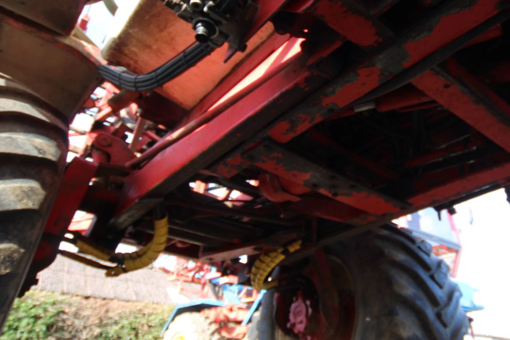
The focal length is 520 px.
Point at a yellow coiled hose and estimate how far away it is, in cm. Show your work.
Pixel: (134, 256)
Endpoints: (82, 252), (168, 238)
Apparent size = √((168 - 82)² + (252 - 238)²) = 87 px
Physical size ≈ 33.8 cm
Distance from the camera = focal length × physical size / apparent size = 520 × 33.8 / 87 = 202.0 cm
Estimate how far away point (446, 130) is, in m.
1.826
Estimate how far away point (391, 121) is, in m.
1.833
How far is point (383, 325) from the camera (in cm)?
206.0
